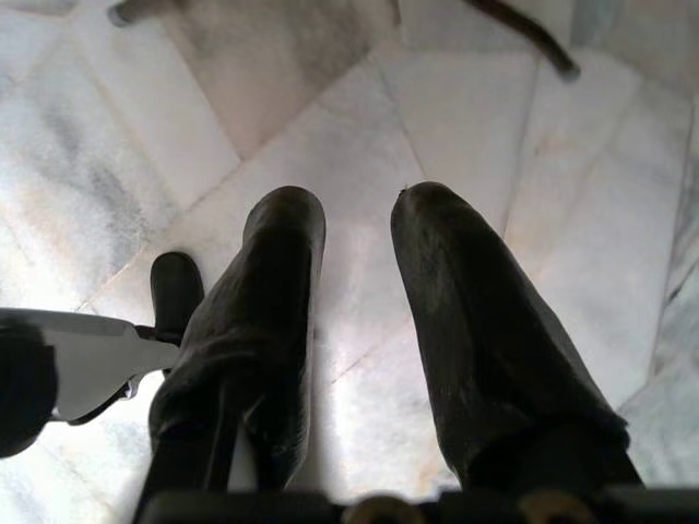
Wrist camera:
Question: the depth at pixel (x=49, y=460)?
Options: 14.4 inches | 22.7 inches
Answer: 22.7 inches

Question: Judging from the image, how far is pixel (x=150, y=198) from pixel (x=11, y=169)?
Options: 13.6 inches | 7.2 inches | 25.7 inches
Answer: 7.2 inches

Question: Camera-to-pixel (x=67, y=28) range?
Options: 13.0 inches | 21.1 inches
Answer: 21.1 inches

